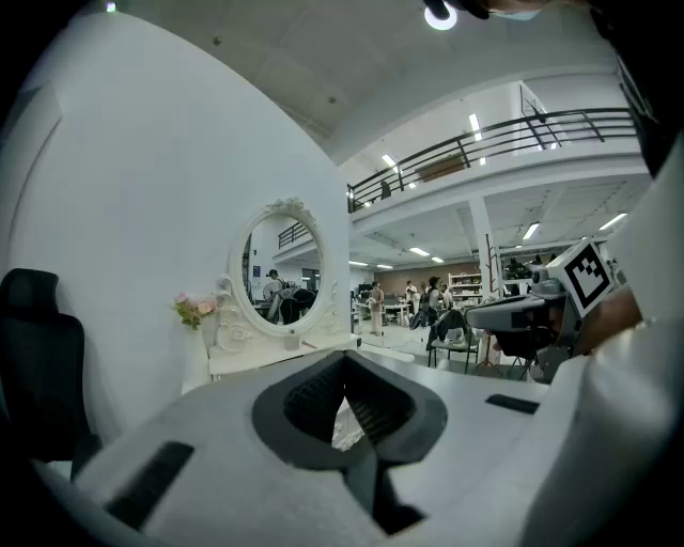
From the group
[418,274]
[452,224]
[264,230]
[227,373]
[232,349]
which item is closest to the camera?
[227,373]

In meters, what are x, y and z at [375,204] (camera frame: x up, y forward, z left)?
(1.473, 3.321, -0.736)

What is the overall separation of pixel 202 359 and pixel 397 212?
337.0 cm

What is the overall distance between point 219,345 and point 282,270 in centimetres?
45.5

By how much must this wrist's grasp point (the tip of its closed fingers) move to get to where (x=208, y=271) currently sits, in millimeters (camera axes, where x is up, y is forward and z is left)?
(54, 429, 538)

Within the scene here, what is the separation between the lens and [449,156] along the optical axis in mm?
2256

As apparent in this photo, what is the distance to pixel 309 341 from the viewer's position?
0.81 metres

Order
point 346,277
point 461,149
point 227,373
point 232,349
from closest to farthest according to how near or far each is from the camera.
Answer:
point 227,373
point 232,349
point 346,277
point 461,149

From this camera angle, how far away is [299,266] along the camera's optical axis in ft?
2.90

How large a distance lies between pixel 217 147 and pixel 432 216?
128.47 inches

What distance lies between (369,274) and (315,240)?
14.069 ft

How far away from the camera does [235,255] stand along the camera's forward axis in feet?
1.99

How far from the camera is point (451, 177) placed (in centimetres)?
204.4

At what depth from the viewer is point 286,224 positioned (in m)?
0.84

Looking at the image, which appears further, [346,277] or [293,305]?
[346,277]

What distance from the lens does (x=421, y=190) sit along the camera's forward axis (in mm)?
2501

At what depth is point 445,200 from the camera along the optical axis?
7.303 ft

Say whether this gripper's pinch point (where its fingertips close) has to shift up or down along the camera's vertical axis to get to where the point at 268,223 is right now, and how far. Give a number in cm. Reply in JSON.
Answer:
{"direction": "up", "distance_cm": 30.0}

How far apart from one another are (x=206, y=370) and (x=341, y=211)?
117.0cm

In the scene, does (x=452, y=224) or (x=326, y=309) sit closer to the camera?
(x=326, y=309)

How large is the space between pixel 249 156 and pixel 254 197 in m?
0.25

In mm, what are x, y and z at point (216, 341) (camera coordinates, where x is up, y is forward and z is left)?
(-279, 523, 503)

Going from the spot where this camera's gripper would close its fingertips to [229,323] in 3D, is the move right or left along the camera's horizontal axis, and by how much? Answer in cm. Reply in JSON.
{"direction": "left", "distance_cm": 47.0}

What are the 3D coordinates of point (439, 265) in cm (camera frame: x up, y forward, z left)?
(24.3, 537.7, -358.1)

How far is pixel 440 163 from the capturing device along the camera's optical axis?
2382 mm

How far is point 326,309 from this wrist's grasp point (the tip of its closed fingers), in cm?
82.9
